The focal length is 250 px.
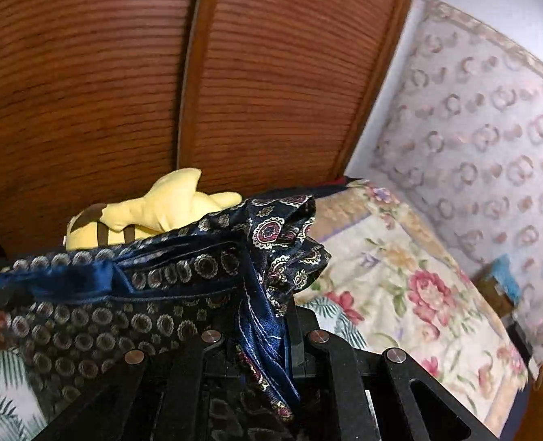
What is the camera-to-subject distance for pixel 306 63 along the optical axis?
0.633 m

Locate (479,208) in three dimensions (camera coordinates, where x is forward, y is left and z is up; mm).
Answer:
(1200, -1325, 86)

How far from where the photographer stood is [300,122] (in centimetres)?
79.9

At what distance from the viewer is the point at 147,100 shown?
0.482 m

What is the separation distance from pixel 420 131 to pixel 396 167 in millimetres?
329

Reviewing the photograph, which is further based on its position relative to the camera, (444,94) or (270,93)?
(444,94)

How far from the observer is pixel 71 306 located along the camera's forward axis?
15.0 cm

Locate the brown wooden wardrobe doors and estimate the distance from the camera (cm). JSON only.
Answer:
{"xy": [103, 81], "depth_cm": 38.8}

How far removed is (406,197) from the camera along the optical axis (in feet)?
5.365

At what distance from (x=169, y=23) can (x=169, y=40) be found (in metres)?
0.041

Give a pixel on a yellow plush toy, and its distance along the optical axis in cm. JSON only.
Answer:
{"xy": [151, 207], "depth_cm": 44.3}

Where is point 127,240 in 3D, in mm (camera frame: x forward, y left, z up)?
(427, 275, -37)

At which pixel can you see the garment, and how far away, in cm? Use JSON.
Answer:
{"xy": [111, 304], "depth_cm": 16.2}

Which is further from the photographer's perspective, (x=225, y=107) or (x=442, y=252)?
(x=442, y=252)

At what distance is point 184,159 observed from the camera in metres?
0.649

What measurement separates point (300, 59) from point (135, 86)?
1.473 feet

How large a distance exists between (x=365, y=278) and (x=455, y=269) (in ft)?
1.744

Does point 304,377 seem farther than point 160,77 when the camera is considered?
No

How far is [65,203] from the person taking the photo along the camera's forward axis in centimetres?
50.8

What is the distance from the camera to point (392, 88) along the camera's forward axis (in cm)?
148.7

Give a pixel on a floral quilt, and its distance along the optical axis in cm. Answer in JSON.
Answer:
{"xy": [408, 281], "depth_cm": 69.6}
